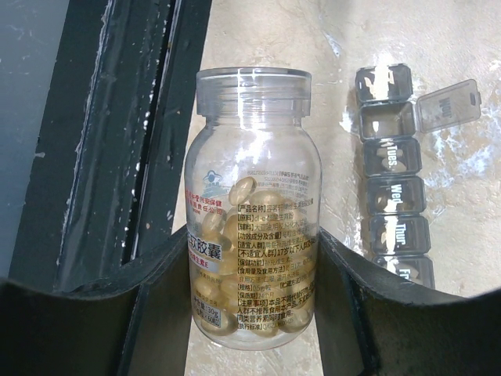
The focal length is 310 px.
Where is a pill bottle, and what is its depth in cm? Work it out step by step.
Pixel: (253, 168)
Edges: (253, 67), (253, 349)
Apparent span = 349 - 67 = 282 px
True span: about 9.3 cm
Distance from the camera = focal length * true span / apparent span = 310 * 9.3 / 282 = 10.2 cm
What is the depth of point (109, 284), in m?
0.07
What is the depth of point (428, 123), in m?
0.22
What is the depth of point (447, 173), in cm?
23.7
